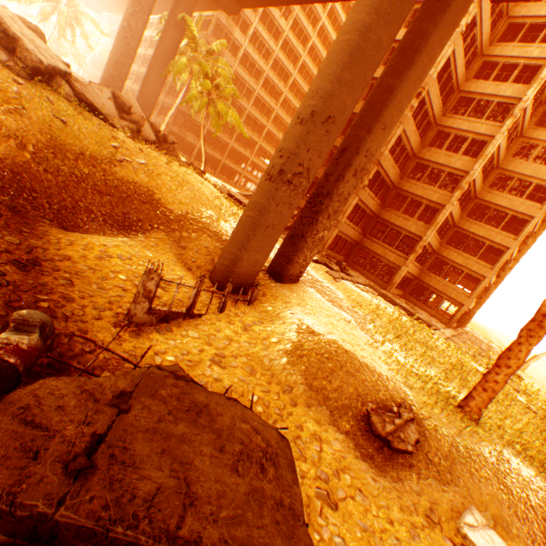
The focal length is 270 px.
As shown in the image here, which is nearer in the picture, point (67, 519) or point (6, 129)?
point (67, 519)

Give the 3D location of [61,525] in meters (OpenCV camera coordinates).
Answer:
(-1.55, 1.85, 2.00)

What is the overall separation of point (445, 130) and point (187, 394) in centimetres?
2892

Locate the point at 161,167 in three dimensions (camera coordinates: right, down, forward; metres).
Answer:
(-5.71, -5.40, 13.99)

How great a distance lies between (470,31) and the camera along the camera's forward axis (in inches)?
850

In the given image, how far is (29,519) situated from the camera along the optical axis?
1960 mm

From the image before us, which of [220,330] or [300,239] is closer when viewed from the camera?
[220,330]

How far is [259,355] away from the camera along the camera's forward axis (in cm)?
749

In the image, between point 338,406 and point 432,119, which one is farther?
point 432,119

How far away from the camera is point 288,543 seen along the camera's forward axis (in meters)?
2.71

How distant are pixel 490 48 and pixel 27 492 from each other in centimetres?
3449

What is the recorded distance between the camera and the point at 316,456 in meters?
5.18

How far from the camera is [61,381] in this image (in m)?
3.09

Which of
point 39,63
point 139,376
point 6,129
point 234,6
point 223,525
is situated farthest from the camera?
point 234,6

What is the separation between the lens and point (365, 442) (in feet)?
20.2

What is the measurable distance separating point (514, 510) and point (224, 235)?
12628 millimetres

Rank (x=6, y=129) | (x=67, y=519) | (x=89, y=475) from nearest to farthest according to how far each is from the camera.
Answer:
(x=67, y=519) < (x=89, y=475) < (x=6, y=129)

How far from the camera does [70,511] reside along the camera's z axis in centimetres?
205

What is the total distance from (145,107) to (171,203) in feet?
63.8

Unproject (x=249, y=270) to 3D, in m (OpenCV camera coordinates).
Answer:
(-0.89, -0.08, 10.36)

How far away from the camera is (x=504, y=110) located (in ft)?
74.9

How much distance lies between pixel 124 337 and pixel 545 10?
3476 cm

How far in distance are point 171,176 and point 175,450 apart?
45.0ft
